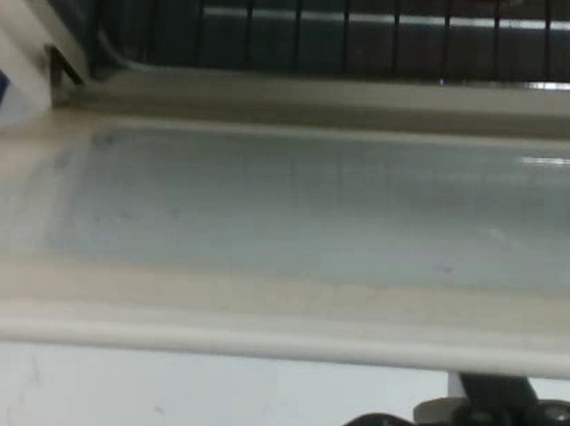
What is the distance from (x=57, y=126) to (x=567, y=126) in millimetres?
232

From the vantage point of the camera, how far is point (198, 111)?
0.410 m

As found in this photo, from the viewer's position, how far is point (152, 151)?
43.5 centimetres

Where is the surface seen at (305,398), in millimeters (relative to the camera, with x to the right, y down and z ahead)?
(9, 88, 394)

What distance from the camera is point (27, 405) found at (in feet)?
1.342

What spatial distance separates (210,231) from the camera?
0.421 m

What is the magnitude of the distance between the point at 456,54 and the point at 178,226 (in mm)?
160

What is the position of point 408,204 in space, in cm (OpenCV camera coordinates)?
(6.1, -0.4, 41.7)

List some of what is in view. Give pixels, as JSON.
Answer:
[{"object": "door glass", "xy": [385, 214]}]

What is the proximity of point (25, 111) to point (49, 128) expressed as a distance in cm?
6.7

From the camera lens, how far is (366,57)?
409 millimetres

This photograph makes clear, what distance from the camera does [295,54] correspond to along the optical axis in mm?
413

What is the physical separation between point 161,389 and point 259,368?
0.047 m

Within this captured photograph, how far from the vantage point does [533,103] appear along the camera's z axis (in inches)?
14.57

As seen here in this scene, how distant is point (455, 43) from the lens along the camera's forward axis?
40.5 cm
